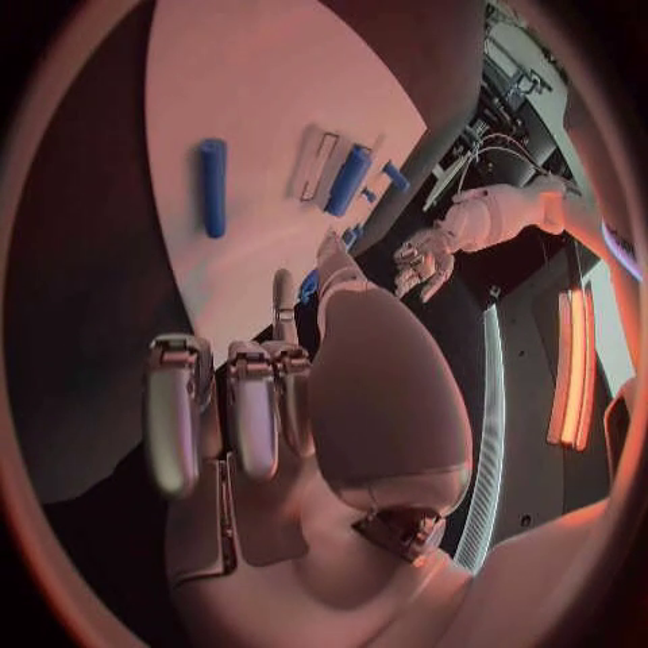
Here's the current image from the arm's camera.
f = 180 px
Is the camera more than 11 centimetres away from the surface at (235, 330)? Write 1 for yes and 0 for no. 1
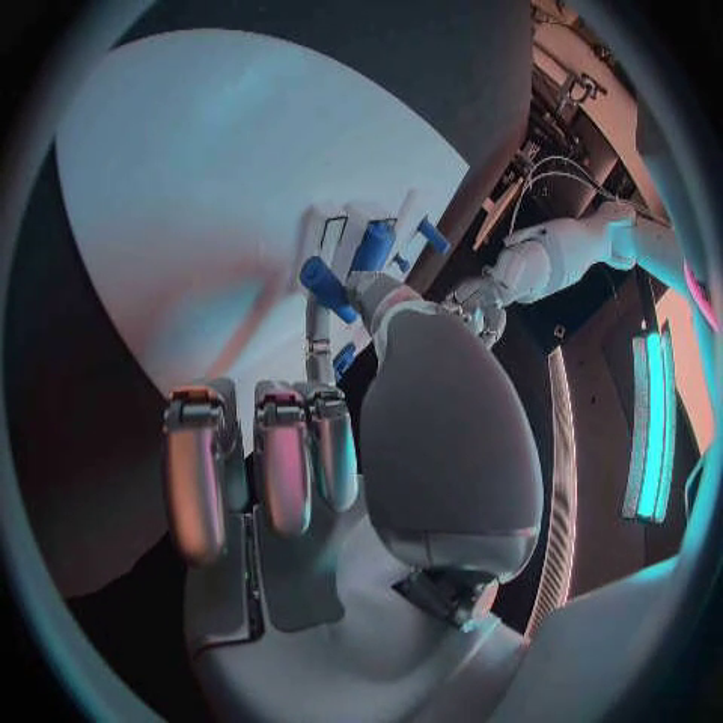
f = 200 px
Is the camera more than 10 centimetres away from the surface at (286, 351)? Write 1 for yes and 0 for no. 1
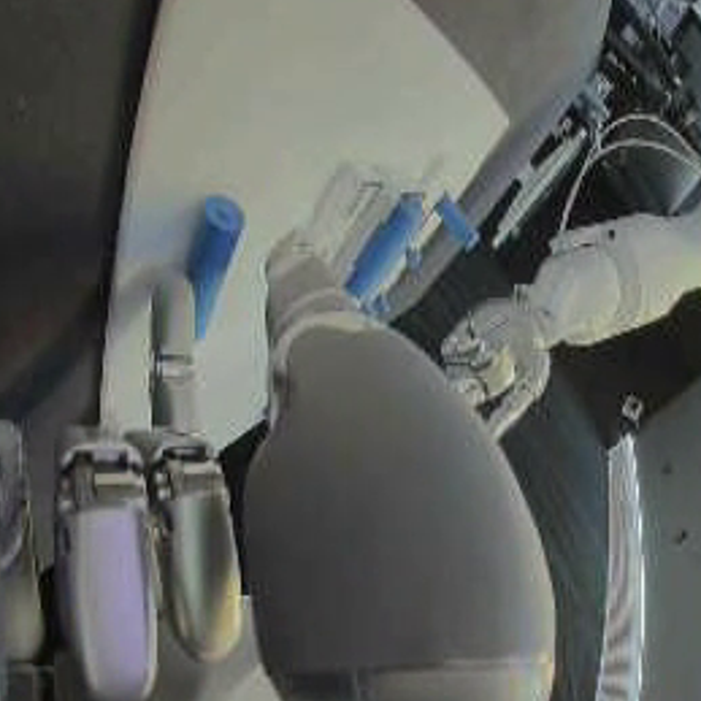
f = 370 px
Is the camera more than 10 centimetres away from the surface at (401, 155)? Write 1 for yes and 0 for no. 1
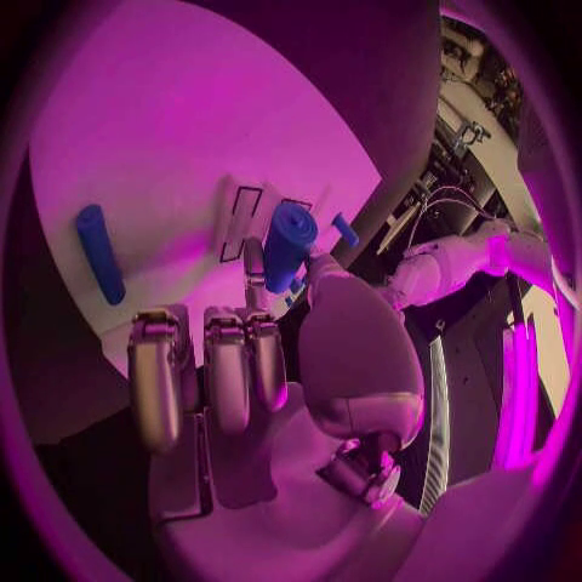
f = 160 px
Is the camera more than 30 centimetres away from the surface at (298, 192)? Write 1 for yes and 0 for no. 0
